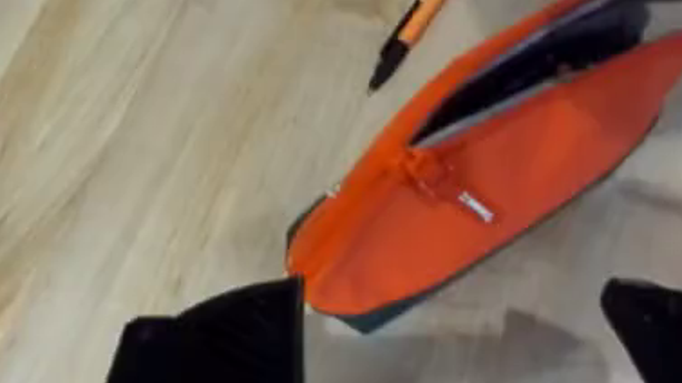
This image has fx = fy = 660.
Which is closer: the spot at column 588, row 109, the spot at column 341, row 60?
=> spot at column 588, row 109
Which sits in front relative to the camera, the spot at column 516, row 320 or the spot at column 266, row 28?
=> spot at column 516, row 320
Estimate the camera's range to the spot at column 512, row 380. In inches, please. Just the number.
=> 13.7
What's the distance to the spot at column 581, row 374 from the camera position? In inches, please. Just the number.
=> 13.7
